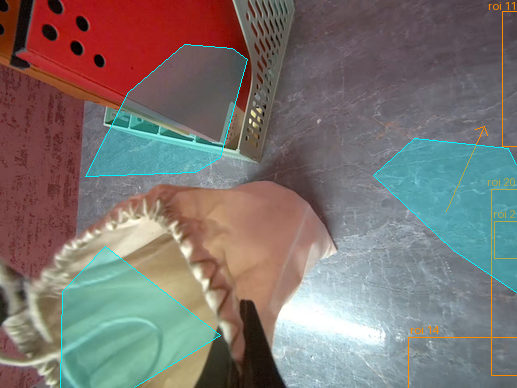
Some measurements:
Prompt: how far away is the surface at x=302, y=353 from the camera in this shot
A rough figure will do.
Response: about 36 centimeters

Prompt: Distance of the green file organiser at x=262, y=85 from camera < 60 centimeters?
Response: yes

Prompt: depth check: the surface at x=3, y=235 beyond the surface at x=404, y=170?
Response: yes

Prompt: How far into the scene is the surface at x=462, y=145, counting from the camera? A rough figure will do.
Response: about 30 centimeters

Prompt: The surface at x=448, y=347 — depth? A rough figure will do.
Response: about 30 centimeters

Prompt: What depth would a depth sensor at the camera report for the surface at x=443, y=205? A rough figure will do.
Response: about 31 centimeters

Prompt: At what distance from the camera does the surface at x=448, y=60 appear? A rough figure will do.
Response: about 31 centimeters

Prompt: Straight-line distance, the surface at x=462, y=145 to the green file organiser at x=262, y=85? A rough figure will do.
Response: about 27 centimeters

